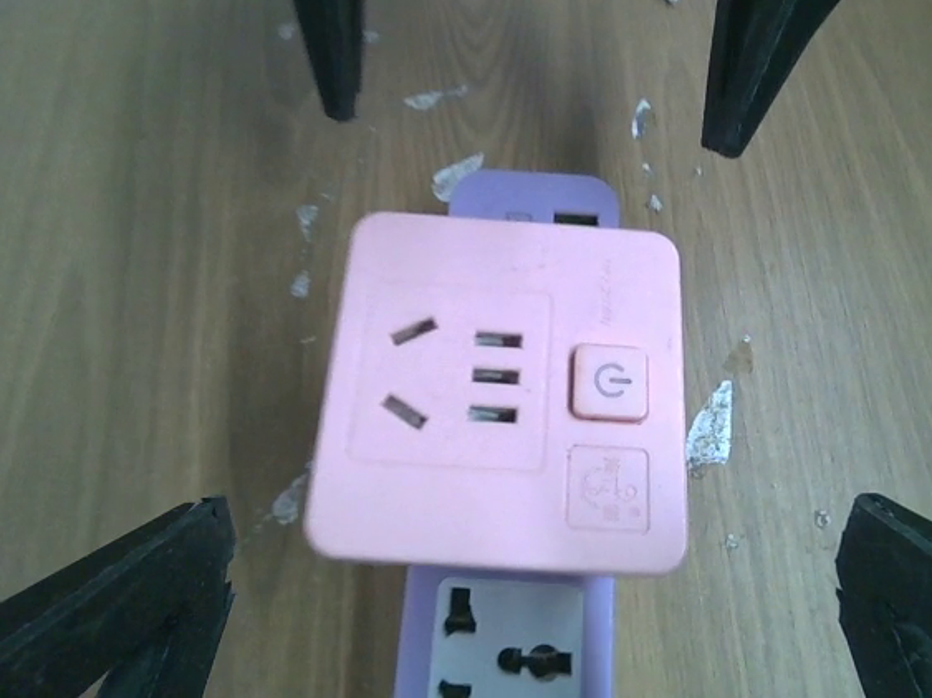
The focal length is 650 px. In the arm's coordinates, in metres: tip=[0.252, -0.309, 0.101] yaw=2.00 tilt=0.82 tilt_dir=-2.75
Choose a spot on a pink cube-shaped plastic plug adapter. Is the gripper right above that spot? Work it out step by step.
Pink cube-shaped plastic plug adapter: at (497, 392)
Spot straight below the gripper: (532, 541)
Gap right in the picture ≈ -0.005 m
Gap up in the picture ≈ 0.023 m
Picture right, in the arm's axes = (cos(yaw), sin(yaw)) = (cos(2.00), sin(2.00)) = (-0.416, 0.909)
Picture up, in the arm's axes = (-sin(yaw), cos(yaw)) = (-0.909, -0.416)
Move = gap right × picture right + gap up × picture up = -0.005 × (-0.416, 0.909) + 0.023 × (-0.909, -0.416) = (-0.019, -0.014) m
Goal = tip + move = (0.252, -0.309) + (-0.019, -0.014) = (0.233, -0.323) m
Length of the move = √((-0.019)² + (-0.014)²) = 0.024 m
Lined up (within 0.02 m)? 0.024 ≥ 0.02, so no
